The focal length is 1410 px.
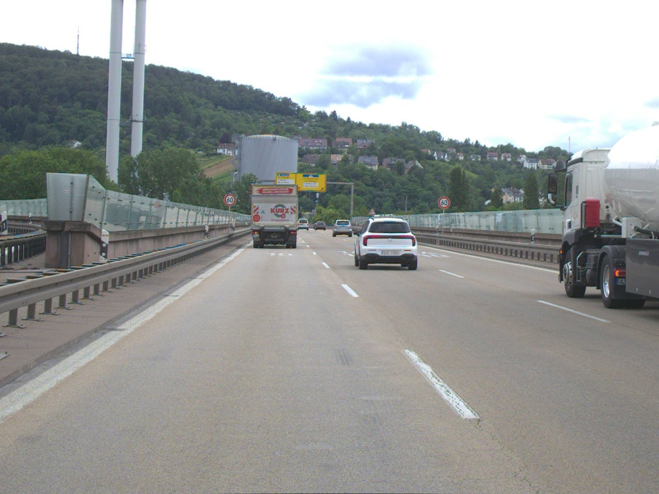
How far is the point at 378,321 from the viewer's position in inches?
851

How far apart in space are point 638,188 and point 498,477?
56.6 feet

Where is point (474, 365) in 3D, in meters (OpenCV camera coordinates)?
(1.54, 1.25, 15.01)

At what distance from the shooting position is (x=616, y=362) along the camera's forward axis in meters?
15.6

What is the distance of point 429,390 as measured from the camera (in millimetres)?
12804

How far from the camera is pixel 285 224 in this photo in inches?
3000

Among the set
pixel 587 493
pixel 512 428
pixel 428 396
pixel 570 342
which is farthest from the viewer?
pixel 570 342

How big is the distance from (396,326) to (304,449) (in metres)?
11.2

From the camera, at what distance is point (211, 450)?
9.42m

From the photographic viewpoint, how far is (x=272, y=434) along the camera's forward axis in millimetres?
10134

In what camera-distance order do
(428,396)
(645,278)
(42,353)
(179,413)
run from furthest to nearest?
(645,278)
(42,353)
(428,396)
(179,413)

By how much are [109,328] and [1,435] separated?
9269 mm

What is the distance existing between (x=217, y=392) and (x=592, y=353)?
232 inches

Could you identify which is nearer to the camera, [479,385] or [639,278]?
[479,385]

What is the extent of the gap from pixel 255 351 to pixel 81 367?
2.55 metres

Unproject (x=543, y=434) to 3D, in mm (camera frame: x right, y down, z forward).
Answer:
(1540, 1344, 10165)

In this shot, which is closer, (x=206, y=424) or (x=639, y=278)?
(x=206, y=424)

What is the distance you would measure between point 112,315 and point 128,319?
0.25m

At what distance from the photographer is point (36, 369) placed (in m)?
13.8

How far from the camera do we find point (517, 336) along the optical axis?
18.9 metres

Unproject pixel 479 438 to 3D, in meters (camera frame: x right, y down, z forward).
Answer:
(1.05, 1.33, 9.91)

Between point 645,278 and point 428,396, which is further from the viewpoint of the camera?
point 645,278

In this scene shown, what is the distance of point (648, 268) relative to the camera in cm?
2441
